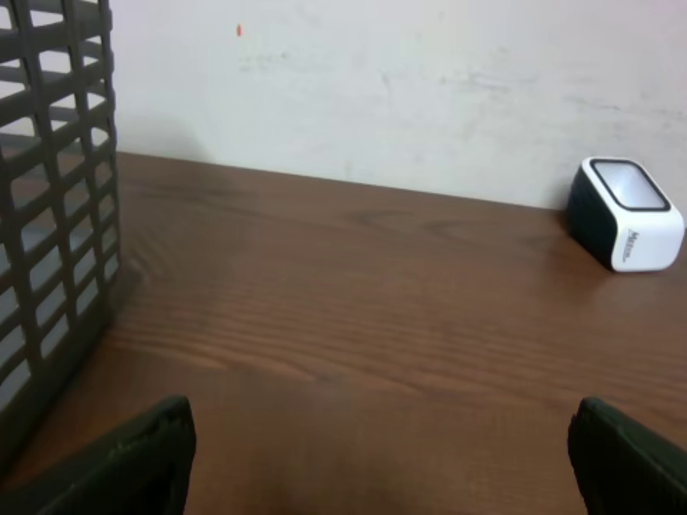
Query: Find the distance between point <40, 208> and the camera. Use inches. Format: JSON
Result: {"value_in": 9.2}
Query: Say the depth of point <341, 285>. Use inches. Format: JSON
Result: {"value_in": 16.4}
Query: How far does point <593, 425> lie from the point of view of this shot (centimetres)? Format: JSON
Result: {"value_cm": 8.1}
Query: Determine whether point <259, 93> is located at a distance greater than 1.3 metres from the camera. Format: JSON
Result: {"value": false}
